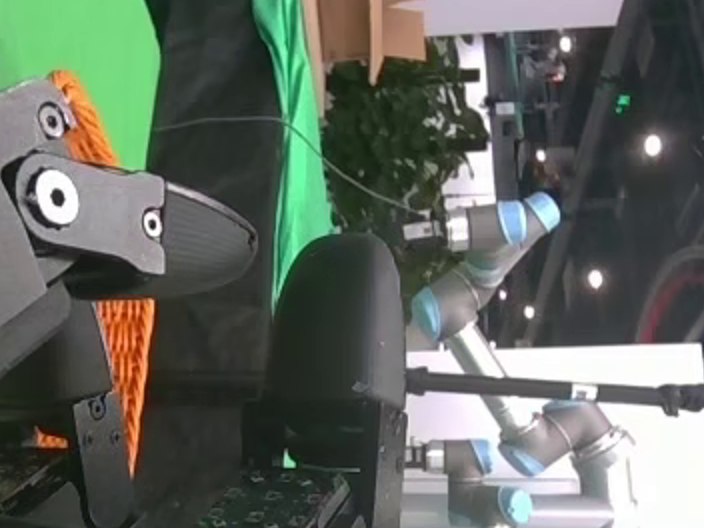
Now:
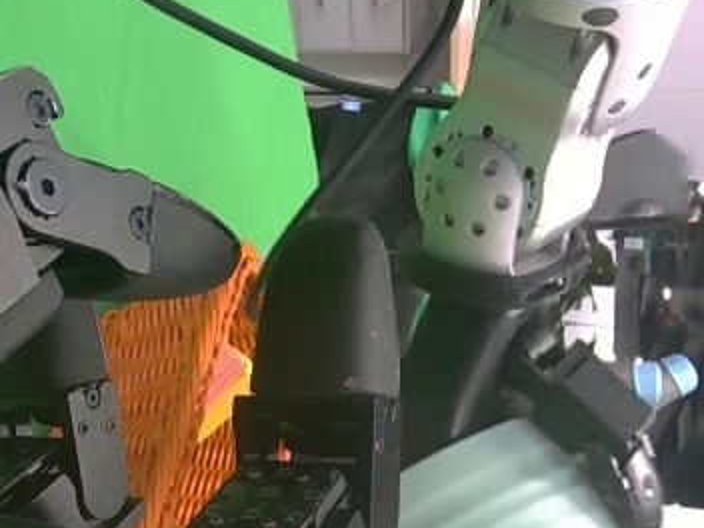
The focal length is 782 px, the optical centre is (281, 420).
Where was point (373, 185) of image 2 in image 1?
[220, 52]
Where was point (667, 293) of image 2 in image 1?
[540, 154]
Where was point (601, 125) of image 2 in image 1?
out of view
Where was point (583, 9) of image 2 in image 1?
out of view
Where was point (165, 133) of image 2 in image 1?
out of view
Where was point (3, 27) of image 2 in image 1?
out of view
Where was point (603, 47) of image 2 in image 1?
out of view
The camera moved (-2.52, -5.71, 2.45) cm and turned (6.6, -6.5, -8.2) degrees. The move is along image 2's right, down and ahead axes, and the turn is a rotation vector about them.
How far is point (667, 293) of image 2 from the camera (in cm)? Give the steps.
Same point in image 1: (540, 154)
Lens distortion: small
With the camera's turn undone = (540, 154) rotated by (-6.6, 6.5, 8.2) degrees = (663, 287)
Shift in y = 287 - 293 = -6 px, too small to triangulate
Estimated depth: about 547.5 cm
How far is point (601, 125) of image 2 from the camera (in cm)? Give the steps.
Same point in image 1: out of view, so can't triangulate
Estimated depth: about 24.7 cm
